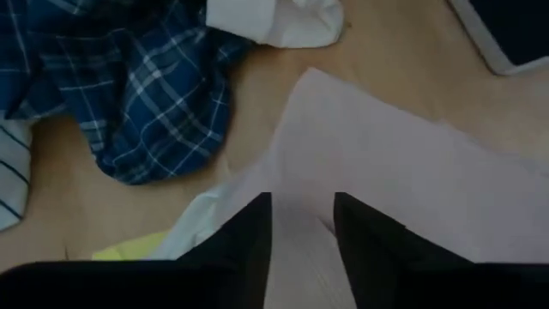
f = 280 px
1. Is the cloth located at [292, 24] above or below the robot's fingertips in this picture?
above
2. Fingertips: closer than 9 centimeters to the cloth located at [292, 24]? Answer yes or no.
no
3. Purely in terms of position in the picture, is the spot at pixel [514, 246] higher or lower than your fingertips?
lower
